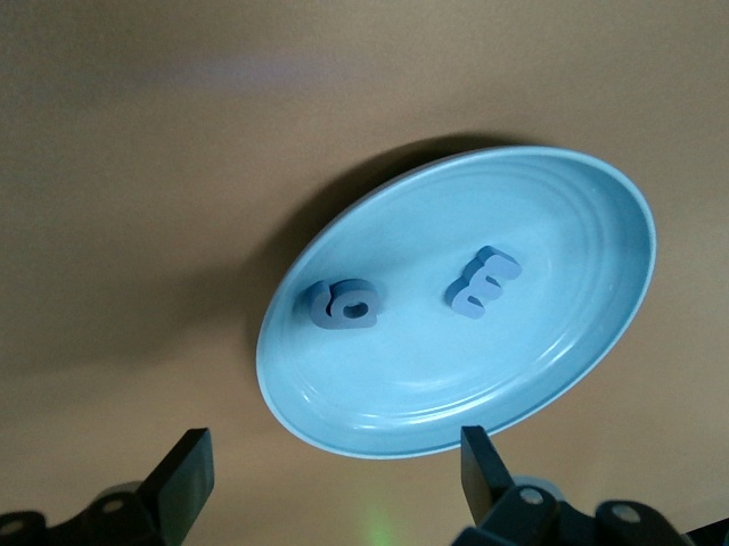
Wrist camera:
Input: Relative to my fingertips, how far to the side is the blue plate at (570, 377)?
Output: Approximately 5.2 inches right.
